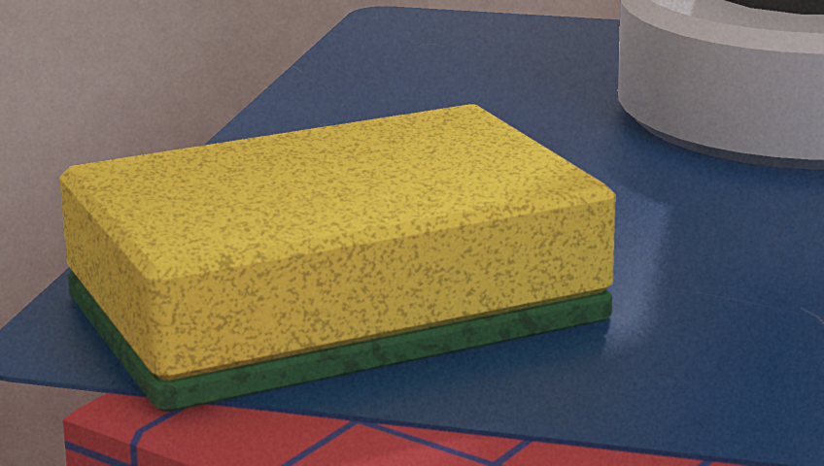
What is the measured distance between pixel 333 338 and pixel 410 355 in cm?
1.8

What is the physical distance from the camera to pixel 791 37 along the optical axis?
1.532 ft

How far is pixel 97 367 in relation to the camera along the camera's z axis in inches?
14.87

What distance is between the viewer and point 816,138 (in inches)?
18.57

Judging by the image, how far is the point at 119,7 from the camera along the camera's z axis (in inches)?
27.10

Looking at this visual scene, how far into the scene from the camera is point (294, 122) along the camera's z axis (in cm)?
51.7

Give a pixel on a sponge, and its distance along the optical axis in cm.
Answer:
(332,251), 36.2 cm

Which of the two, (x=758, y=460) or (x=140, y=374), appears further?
(x=140, y=374)

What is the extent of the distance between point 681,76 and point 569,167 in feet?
0.320

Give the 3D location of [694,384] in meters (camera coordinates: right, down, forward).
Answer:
(0.054, 0.029, 0.368)

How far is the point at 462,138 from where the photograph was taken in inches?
16.30

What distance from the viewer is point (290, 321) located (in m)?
0.363

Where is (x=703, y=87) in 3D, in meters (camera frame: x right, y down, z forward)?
(0.072, -0.036, 0.480)

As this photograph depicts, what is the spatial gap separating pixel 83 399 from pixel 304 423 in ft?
1.229

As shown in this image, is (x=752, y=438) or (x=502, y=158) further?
(x=502, y=158)

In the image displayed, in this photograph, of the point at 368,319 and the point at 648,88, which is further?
the point at 648,88

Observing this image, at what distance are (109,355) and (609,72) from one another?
222 millimetres

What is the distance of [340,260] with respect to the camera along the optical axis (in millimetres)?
363
